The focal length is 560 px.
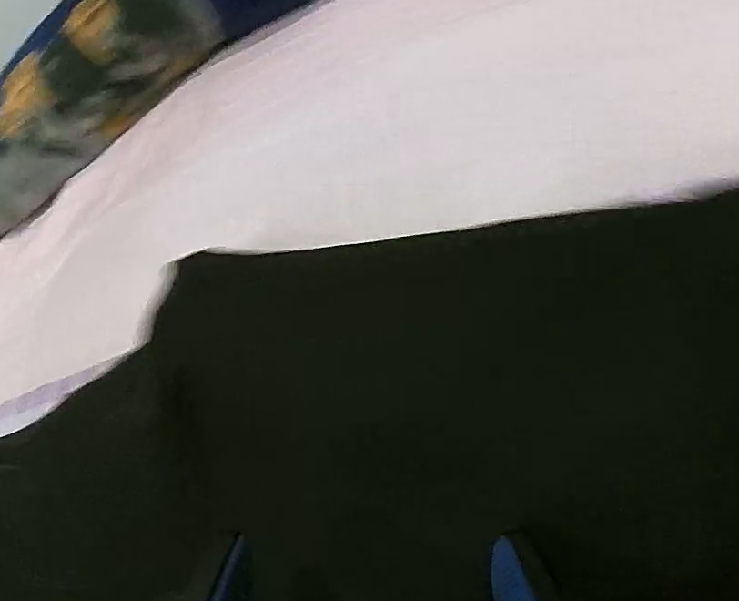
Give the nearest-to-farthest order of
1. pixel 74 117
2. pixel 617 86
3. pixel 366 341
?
pixel 366 341 → pixel 617 86 → pixel 74 117

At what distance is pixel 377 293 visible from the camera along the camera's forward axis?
157mm

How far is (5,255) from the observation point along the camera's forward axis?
43.0 cm

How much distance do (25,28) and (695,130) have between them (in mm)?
573

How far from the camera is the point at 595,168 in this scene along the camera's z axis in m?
0.167

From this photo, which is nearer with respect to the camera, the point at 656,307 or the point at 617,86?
the point at 656,307

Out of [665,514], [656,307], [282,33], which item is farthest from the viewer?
[282,33]

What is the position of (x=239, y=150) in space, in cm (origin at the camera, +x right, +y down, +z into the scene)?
(-6.6, -7.9, 27.8)

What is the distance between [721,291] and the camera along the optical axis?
0.113 meters

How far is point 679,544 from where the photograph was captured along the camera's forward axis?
0.311 ft

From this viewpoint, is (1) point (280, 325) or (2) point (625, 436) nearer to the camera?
(2) point (625, 436)

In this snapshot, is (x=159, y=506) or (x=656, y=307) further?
(x=159, y=506)

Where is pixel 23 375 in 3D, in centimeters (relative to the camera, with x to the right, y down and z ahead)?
(-22.2, 4.0, 30.9)

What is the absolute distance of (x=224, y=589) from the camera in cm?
8.7

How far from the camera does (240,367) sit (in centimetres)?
16.3

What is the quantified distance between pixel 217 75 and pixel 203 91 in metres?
0.015

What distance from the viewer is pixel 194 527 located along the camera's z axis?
14.9cm

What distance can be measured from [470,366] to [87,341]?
0.228 metres

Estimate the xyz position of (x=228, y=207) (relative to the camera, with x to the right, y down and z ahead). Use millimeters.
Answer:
(-66, -45, 258)

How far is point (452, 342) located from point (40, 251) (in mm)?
368

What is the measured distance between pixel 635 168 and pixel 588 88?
0.043 m

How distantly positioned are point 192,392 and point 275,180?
0.381 feet

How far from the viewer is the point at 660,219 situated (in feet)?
0.422
